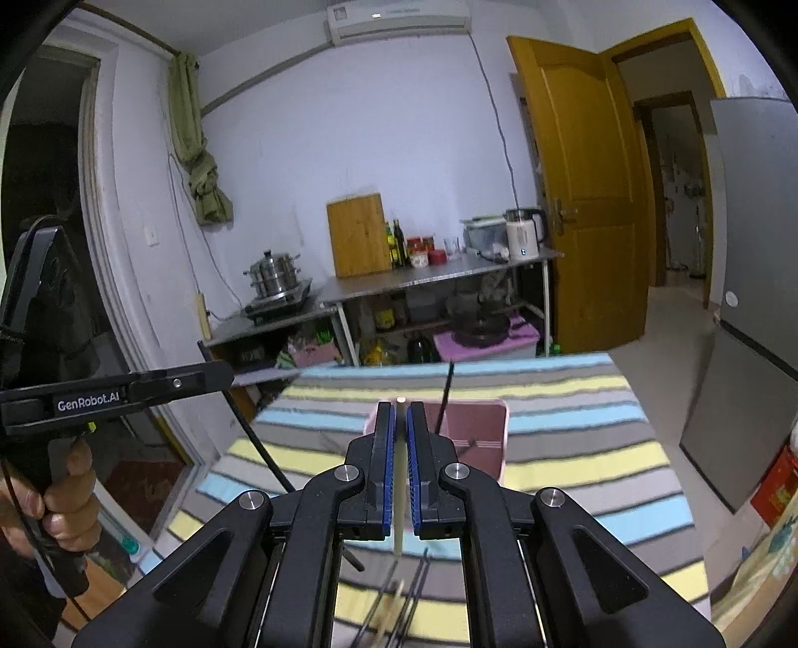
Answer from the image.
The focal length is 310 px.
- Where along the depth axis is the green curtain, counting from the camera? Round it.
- 141 centimeters
